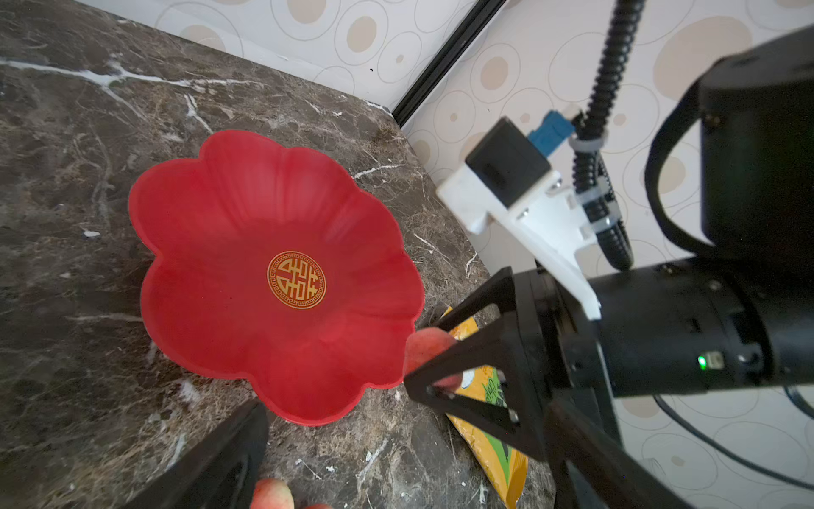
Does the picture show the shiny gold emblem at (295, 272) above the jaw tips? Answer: Yes
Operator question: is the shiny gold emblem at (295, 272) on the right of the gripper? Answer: No
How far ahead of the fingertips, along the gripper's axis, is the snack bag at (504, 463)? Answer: 12.8 cm
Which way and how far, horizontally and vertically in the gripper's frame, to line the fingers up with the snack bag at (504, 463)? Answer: 11.7 cm right / 26.1 cm down
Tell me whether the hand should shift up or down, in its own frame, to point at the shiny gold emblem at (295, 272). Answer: Down
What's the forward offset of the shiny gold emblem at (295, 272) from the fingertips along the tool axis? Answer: 18.5 cm
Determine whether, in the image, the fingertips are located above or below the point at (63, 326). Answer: Below
